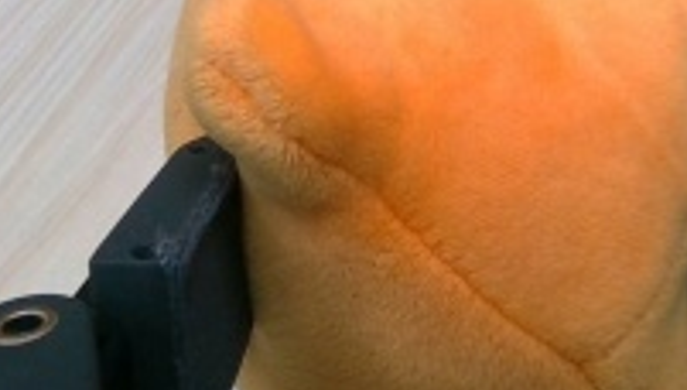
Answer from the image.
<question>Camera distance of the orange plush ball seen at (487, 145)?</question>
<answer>The orange plush ball seen at (487, 145) lies at roughly 3.1 in from the camera.</answer>
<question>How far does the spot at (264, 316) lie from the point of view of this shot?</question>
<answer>From where the picture was taken, the spot at (264, 316) is about 3.5 in away.</answer>
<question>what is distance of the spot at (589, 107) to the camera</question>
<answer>The scene depth at the spot at (589, 107) is 3.1 in.</answer>
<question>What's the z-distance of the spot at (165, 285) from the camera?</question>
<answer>In camera coordinates, the spot at (165, 285) has a depth of 2.7 in.</answer>
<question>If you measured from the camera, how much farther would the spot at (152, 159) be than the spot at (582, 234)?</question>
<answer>Along the optical axis, the spot at (152, 159) is offset behind the spot at (582, 234) by 5.9 in.</answer>
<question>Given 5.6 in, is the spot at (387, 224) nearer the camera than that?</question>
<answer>yep</answer>
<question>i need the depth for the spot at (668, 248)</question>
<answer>From the lens, the spot at (668, 248) is about 3.2 in away.</answer>
